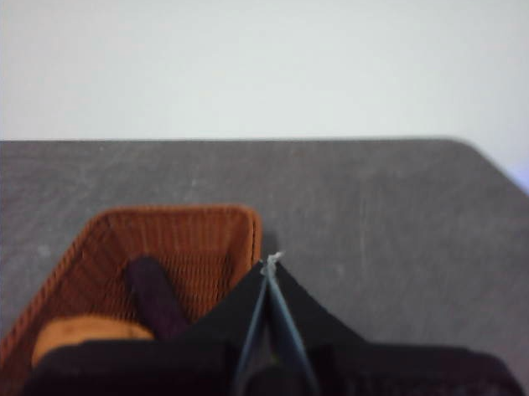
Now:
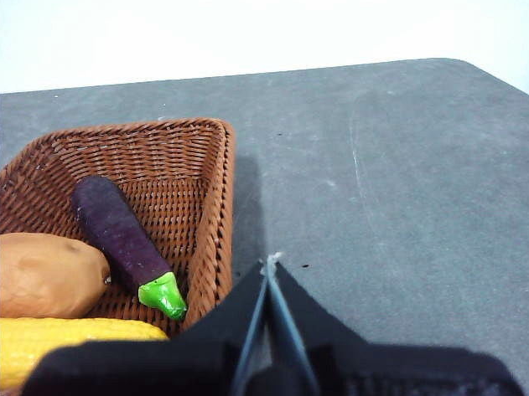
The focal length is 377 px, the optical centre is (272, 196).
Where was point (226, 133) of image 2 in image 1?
[253, 221]
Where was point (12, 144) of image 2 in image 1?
[64, 199]
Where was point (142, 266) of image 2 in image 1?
hidden
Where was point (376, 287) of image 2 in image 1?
hidden
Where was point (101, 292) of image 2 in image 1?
hidden
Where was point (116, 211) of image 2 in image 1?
[164, 295]
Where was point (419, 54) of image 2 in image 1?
[429, 134]
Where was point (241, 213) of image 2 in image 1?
hidden
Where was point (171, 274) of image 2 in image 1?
hidden
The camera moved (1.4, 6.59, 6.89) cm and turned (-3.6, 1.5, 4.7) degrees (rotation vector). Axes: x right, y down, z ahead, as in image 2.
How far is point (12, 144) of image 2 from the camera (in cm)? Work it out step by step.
Match in image 1: (64, 199)
Lens distortion: small
With the camera's turn undone = (64, 199) rotated by (3.6, -1.5, -4.7) degrees = (51, 193)
Parallax in y = 193 - 144 = 49 px
Pixels from centre = 193 - 196 = -3 px
Depth = (focal length * move down - pixels from centre * move ahead) / parallax = (377 * 6.59 - (-3) * 6.89) / 49 = (2484.43 - (-20.67)) / 49 = 2505.1 / 49 = 51.1 cm
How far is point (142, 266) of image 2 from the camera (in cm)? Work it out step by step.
Match in image 1: hidden, so can't triangulate
Depth: about 24.7 cm
